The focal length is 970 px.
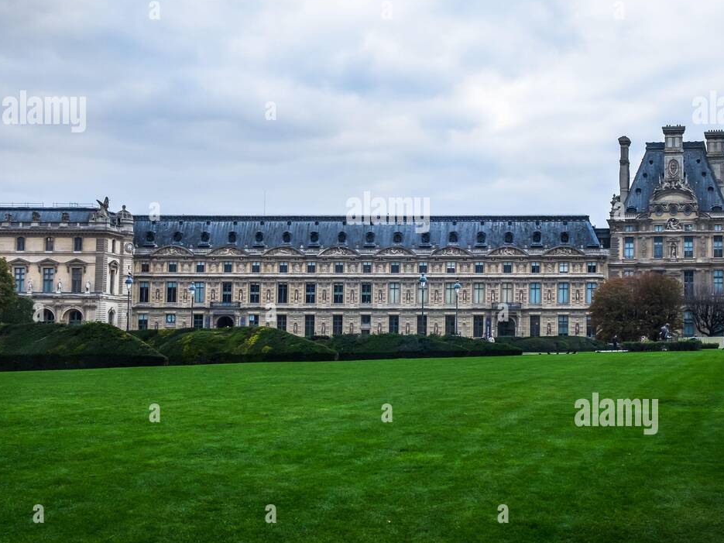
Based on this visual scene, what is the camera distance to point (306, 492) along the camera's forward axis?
33.8ft

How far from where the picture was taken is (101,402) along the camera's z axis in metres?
19.7

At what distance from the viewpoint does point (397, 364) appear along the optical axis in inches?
1588

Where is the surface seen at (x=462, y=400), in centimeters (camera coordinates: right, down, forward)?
(203, 260, 1950)

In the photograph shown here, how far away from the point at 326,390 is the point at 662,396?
754 centimetres

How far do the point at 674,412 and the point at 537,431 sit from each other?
4.03 meters

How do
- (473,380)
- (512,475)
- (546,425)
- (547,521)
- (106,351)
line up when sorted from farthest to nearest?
1. (106,351)
2. (473,380)
3. (546,425)
4. (512,475)
5. (547,521)

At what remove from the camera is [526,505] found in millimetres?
9618

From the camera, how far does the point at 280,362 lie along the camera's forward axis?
44.3 metres

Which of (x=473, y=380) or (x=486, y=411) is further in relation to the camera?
(x=473, y=380)

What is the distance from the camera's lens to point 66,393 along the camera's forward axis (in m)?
22.0

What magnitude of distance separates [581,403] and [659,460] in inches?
253

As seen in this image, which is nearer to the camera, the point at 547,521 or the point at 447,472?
the point at 547,521

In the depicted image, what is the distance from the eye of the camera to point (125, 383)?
2602cm

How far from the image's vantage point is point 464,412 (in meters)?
17.3

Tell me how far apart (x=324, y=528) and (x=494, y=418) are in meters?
7.79

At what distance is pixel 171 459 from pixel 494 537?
5.12 metres

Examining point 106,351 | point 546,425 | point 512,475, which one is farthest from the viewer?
point 106,351

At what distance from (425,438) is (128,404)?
7499 millimetres

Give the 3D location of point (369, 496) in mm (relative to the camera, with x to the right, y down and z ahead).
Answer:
(82, 2324, 10051)

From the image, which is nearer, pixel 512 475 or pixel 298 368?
pixel 512 475

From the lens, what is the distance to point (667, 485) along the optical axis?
34.9ft

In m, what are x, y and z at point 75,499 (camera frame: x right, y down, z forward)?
(-2.95, 2.34, 10.11)
